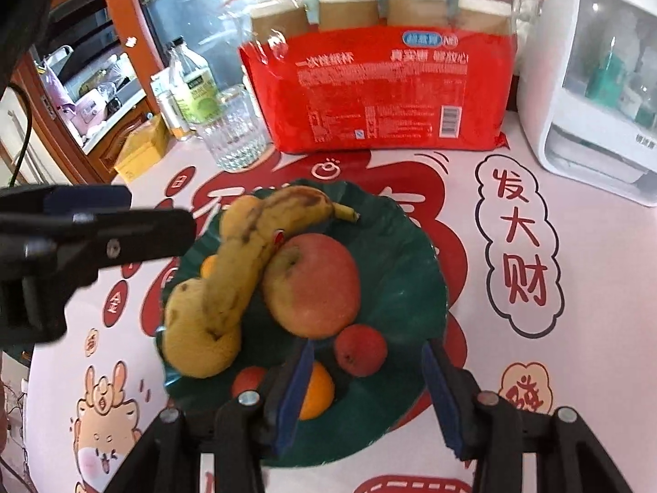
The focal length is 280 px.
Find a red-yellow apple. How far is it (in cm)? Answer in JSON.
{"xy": [316, 286], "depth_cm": 15.8}
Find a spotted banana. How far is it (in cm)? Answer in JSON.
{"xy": [247, 268], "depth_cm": 15.7}
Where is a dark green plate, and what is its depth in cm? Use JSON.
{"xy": [412, 259], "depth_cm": 20.6}
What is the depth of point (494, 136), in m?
0.278
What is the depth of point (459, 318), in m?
0.202
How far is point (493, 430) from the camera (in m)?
0.062
